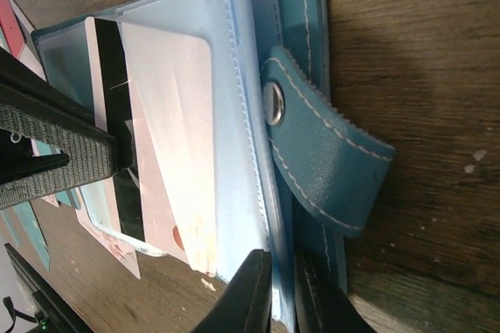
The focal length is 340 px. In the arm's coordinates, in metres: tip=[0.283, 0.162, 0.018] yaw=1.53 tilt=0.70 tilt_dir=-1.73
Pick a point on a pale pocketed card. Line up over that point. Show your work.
Pale pocketed card: at (168, 63)
Where the gripper would land: (283, 269)
Error right in the picture ≈ -0.039 m
Error up in the picture ≈ 0.053 m
Picture right, in the arm's axes = (cos(yaw), sin(yaw)) = (cos(1.53), sin(1.53)) = (0.041, 0.999)
Picture up, in the arm's axes = (-sin(yaw), cos(yaw)) = (-0.999, 0.041)
Move = error right * picture right + error up * picture up = -0.039 * (0.041, 0.999) + 0.053 * (-0.999, 0.041) = (-0.055, -0.037) m
Goal = tip + move = (0.283, 0.162) + (-0.055, -0.037) = (0.228, 0.125) m
Distance to move = sqrt((-0.055)^2 + (-0.037)^2) = 0.066 m
Lined up before the move (within 0.02 m)? 0.066 >= 0.02, so no
